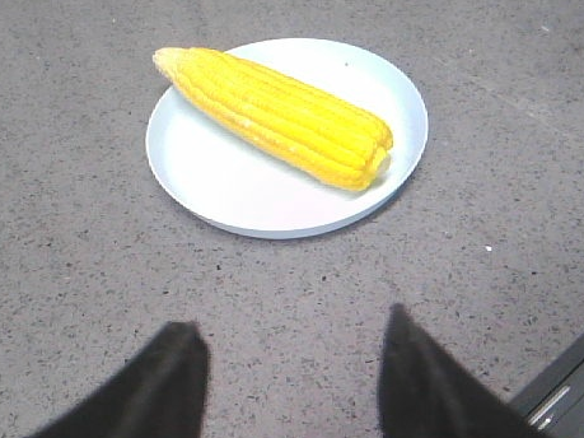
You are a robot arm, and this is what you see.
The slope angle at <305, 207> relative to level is 1°.
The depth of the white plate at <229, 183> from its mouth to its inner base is 15 mm.
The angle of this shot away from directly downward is 40°.
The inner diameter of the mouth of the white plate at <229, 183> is 176 mm.
